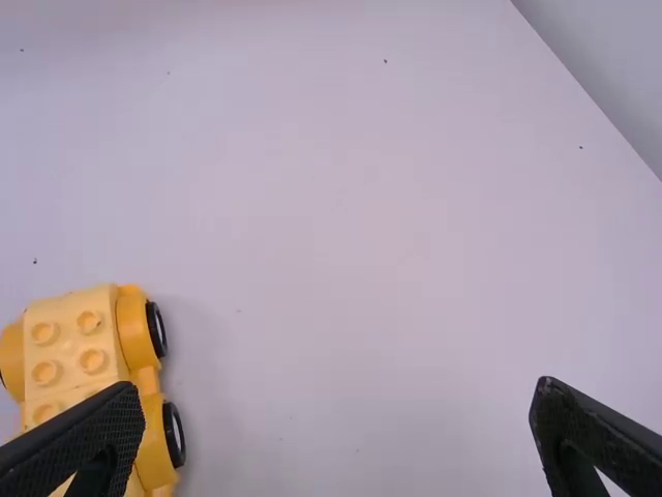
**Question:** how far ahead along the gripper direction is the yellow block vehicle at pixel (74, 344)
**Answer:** 0.056 m.

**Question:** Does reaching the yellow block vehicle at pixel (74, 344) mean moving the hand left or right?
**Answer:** Left.

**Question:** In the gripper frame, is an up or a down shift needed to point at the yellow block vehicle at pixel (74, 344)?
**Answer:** Down.

